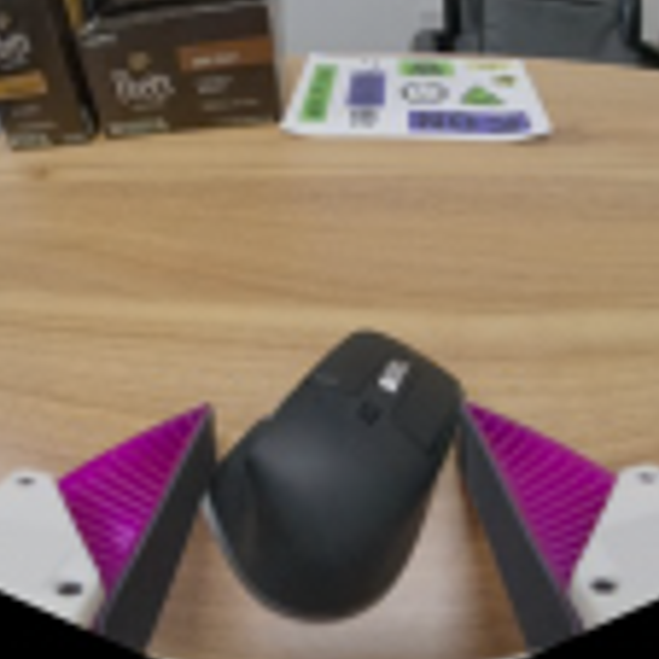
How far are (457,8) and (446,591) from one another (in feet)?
2.80

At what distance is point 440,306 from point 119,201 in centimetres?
22.1

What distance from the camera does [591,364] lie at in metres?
0.22

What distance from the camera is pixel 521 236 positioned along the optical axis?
0.27 m

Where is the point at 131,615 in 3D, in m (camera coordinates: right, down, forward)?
(-0.039, 0.060, 0.084)

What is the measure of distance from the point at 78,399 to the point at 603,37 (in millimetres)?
889

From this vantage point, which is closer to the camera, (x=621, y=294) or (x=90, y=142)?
(x=621, y=294)

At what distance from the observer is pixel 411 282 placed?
261 millimetres

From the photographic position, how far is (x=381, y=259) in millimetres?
272

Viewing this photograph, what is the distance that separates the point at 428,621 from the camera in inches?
6.45

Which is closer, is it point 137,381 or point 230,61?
point 137,381

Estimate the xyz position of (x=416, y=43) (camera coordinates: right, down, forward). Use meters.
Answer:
(0.145, -0.460, 0.730)

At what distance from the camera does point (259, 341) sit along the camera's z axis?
9.67 inches

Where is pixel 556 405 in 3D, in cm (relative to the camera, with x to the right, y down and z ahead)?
(10.0, 3.8, 21.2)

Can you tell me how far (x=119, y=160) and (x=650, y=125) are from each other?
428 millimetres

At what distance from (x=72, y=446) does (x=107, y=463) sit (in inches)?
4.32

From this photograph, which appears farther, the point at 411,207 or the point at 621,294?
the point at 411,207

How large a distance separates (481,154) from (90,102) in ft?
1.01

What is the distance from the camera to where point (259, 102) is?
0.34m

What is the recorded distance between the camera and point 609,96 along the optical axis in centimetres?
36.5

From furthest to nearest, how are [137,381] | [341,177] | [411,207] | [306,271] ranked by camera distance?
[341,177], [411,207], [306,271], [137,381]

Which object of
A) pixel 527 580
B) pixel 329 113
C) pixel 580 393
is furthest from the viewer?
pixel 329 113

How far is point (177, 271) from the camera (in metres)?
0.28
